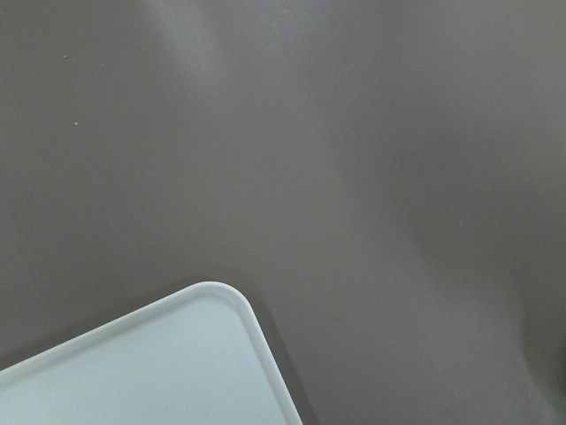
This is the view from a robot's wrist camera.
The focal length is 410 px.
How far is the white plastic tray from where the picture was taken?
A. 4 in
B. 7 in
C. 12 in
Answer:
C
